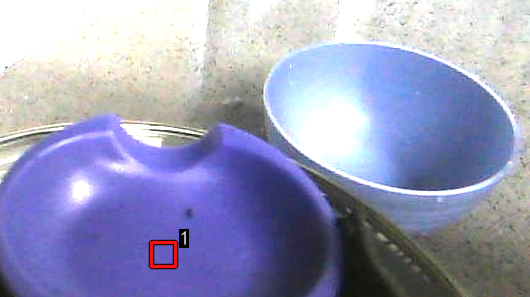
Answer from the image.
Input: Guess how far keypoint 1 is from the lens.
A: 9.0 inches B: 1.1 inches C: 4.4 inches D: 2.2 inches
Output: C
